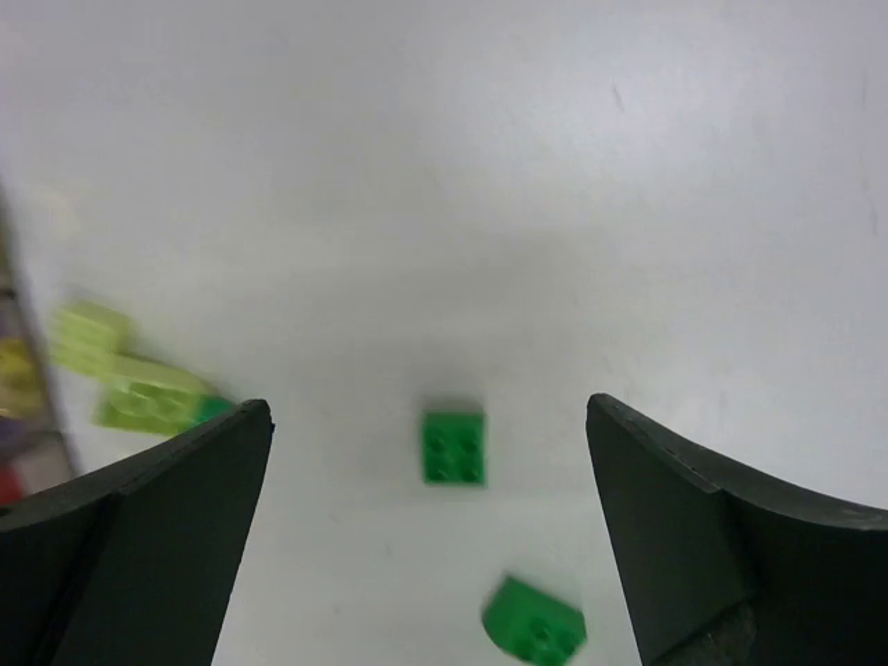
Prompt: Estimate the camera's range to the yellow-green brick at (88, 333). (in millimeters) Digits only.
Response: 273

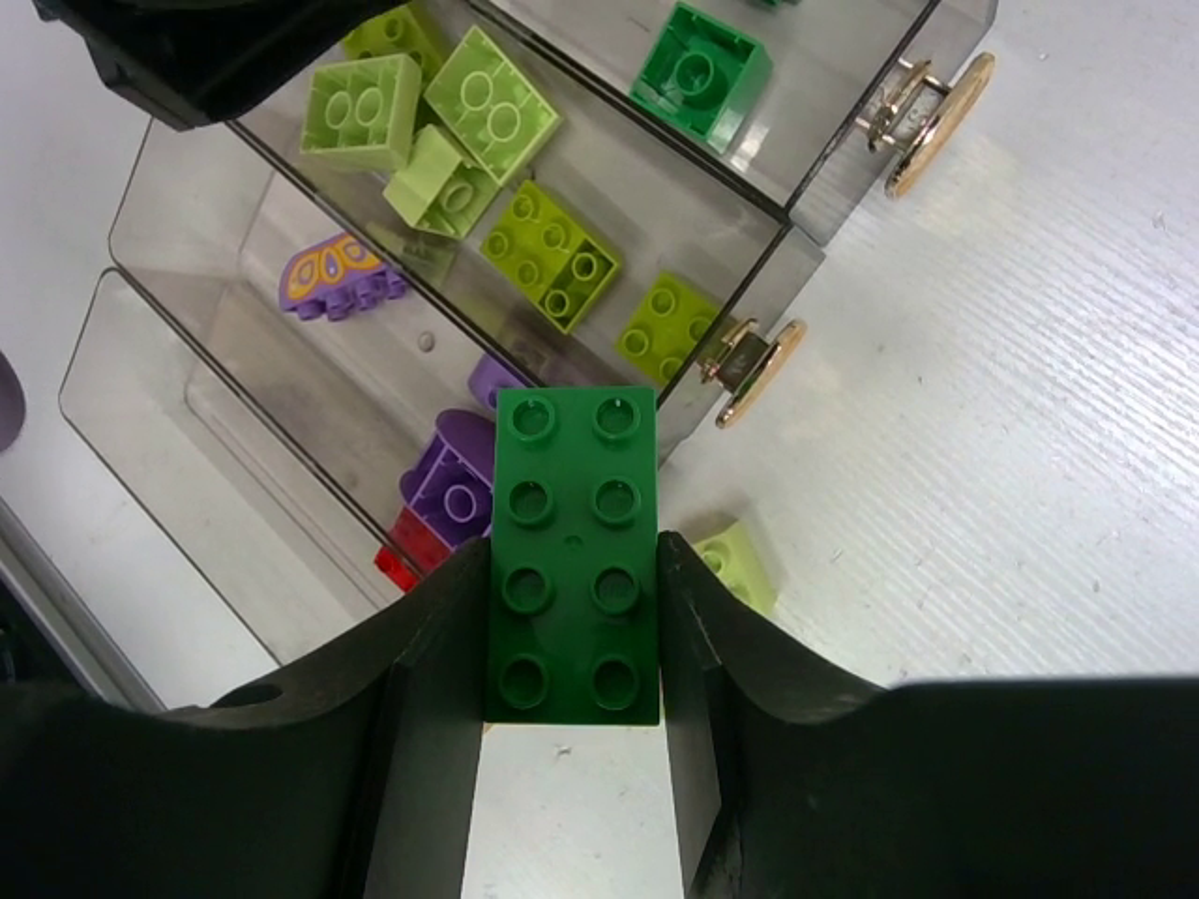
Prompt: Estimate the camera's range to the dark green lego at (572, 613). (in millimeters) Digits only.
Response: 132

